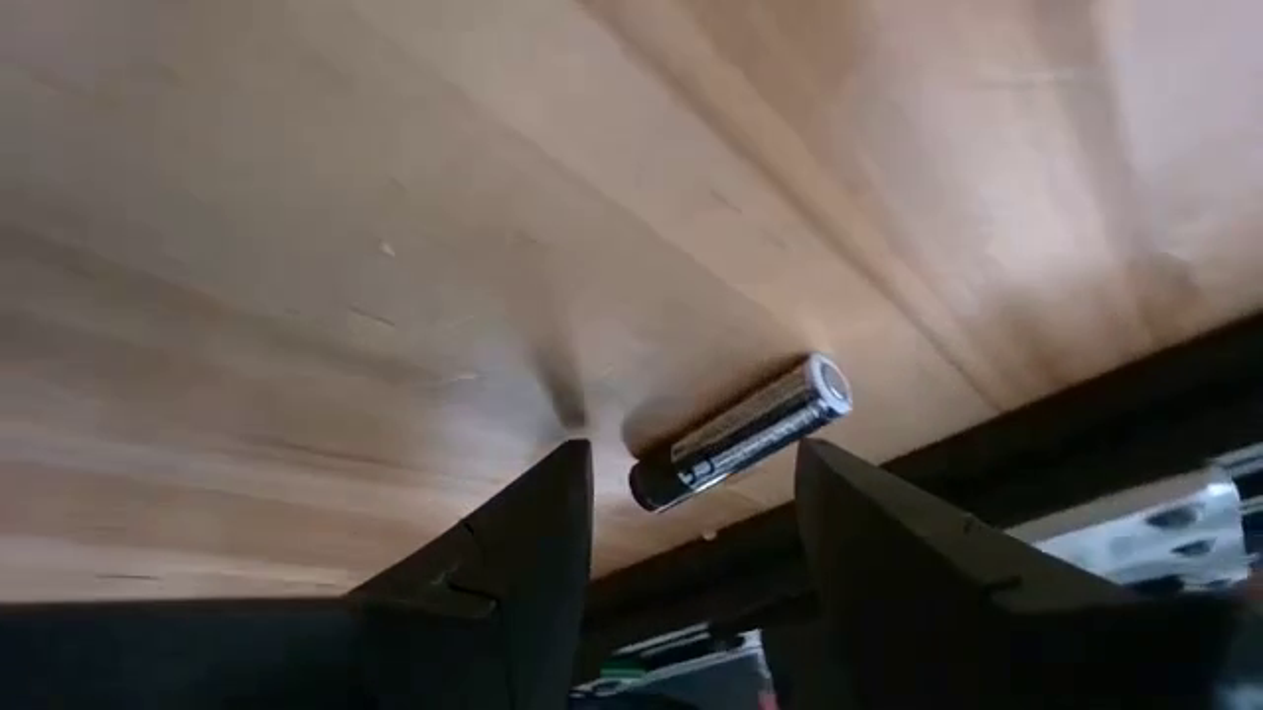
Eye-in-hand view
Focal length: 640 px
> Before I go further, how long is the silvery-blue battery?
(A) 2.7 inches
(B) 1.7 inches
B
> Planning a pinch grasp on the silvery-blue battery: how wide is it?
0.4 inches.
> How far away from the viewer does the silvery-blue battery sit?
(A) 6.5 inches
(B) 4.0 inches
B
